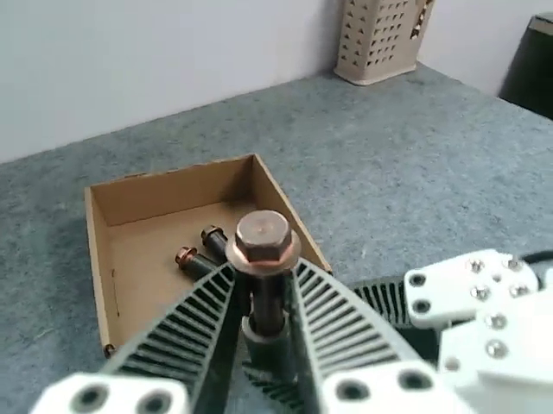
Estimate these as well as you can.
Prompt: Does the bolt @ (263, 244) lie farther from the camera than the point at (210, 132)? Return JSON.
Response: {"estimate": false}

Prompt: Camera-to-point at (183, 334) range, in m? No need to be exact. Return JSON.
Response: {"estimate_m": 0.09}

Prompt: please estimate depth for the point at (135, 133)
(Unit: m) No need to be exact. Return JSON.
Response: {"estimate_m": 0.46}

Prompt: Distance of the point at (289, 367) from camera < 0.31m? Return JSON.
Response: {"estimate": true}

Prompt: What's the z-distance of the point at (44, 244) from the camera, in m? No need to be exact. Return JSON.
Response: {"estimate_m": 0.33}

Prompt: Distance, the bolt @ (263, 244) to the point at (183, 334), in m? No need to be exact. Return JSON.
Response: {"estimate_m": 0.03}

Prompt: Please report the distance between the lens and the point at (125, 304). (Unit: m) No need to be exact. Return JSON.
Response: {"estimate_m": 0.29}

